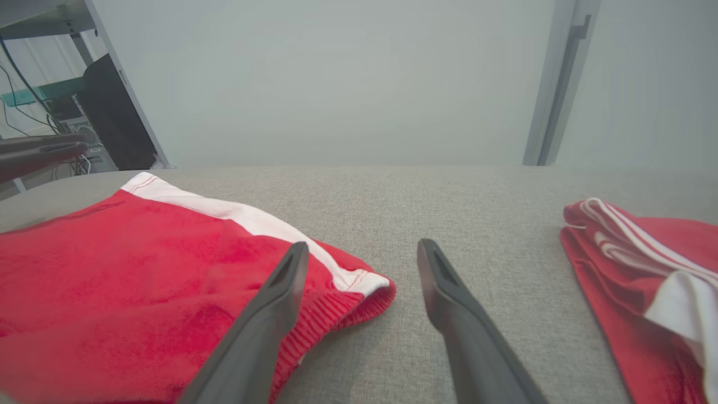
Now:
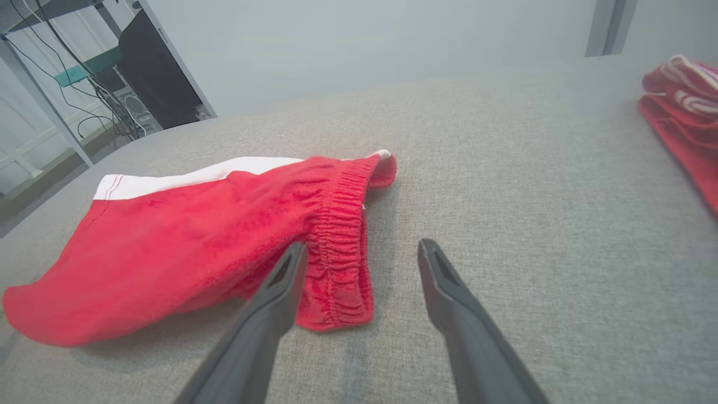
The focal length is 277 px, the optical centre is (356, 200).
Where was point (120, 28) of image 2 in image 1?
[92, 59]
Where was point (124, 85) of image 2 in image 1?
[81, 115]
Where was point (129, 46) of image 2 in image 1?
[91, 80]
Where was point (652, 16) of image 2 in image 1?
[586, 128]
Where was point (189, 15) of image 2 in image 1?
[154, 63]
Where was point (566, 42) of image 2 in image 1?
[510, 141]
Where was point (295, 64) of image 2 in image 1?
[256, 124]
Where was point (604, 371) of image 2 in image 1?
out of view
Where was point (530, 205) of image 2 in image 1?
[430, 360]
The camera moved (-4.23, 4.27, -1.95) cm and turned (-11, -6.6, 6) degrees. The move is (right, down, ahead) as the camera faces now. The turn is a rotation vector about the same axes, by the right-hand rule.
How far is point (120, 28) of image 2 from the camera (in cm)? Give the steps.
Match in image 1: (92, 59)
Lens distortion: too large to triangulate
Depth by eye ~ 115.5 cm
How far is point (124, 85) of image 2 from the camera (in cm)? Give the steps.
Match in image 1: (81, 115)
Lens distortion: too large to triangulate
Depth by eye ~ 102.1 cm
